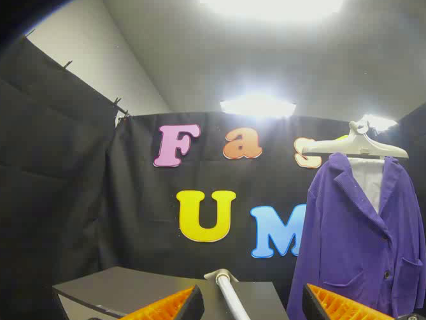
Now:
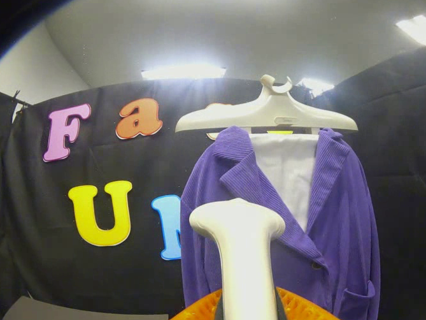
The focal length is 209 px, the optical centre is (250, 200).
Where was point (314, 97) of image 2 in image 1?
[378, 134]
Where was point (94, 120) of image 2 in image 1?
[203, 140]
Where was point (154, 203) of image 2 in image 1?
[252, 211]
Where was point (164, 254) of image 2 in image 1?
[254, 253]
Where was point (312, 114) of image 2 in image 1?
[380, 147]
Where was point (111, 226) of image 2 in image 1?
[212, 226]
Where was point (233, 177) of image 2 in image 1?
[341, 178]
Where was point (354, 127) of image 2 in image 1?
[406, 155]
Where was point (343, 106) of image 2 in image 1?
[398, 140]
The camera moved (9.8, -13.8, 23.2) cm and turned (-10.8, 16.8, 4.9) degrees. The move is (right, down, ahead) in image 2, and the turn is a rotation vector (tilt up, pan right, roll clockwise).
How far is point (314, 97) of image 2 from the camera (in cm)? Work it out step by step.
In image 1: (378, 134)
Lens distortion: too large to triangulate
Estimated depth: about 112.1 cm
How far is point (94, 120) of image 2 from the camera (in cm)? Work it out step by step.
In image 1: (203, 140)
Lens distortion: too large to triangulate
Estimated depth: about 71.0 cm
